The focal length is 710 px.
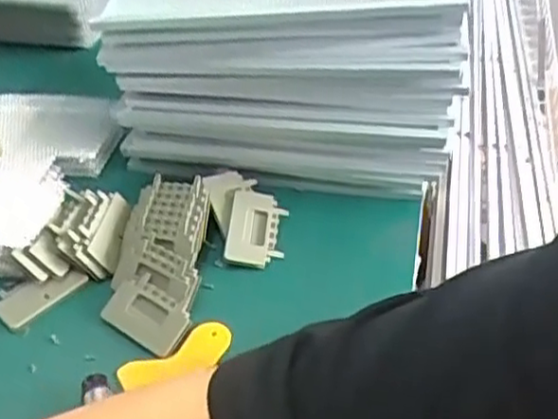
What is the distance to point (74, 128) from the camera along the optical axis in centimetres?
85.9

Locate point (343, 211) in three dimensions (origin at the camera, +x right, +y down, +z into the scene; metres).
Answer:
(0.071, 0.003, 0.789)

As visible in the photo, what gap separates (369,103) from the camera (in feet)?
2.22

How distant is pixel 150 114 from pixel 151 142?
41 millimetres

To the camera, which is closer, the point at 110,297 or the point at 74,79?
the point at 110,297

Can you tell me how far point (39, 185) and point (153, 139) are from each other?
0.539 ft

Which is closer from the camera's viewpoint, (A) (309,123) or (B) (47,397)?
(B) (47,397)

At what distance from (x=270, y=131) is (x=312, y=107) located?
5.3 cm

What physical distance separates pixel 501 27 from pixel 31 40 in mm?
682

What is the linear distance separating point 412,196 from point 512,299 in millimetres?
496

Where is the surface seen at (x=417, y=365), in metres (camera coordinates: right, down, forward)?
(0.050, 0.057, 0.260)

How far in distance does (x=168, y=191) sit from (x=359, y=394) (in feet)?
1.60

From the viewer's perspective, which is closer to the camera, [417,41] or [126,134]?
[417,41]

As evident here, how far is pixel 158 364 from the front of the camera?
600 millimetres

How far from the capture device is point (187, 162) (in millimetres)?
793

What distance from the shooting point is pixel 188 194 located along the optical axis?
2.334ft

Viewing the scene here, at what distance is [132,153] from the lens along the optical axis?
0.81 m

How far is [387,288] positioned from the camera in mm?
879

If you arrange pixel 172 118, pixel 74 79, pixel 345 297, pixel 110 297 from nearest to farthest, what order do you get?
pixel 110 297
pixel 172 118
pixel 345 297
pixel 74 79

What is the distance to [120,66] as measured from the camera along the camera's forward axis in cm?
69.9

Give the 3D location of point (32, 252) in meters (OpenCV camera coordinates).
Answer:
(-0.237, 0.041, 0.684)

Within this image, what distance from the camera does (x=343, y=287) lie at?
0.87 m

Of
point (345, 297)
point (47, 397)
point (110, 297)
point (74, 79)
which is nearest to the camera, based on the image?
point (47, 397)
